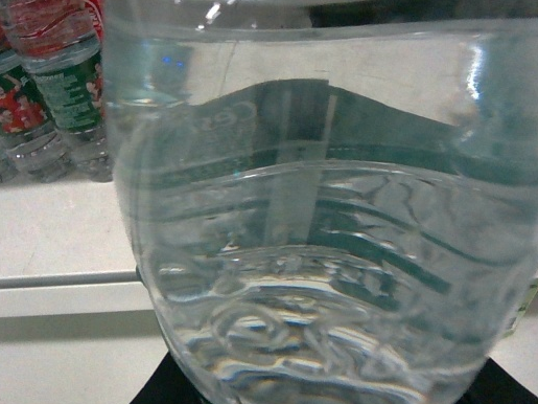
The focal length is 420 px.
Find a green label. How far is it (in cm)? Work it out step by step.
Pixel: (71, 89)
Endpoints: (67, 68), (87, 128)
Size in pixels = sqrt((87 - 67)^2 + (128 - 68)^2) = 63 px
Real size ≈ 5.2 cm
Depth = focal length * real size / size in pixels = 420 * 5.2 / 63 = 34.7 cm
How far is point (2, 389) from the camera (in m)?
0.529
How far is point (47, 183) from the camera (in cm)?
41.3
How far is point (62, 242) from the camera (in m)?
0.353
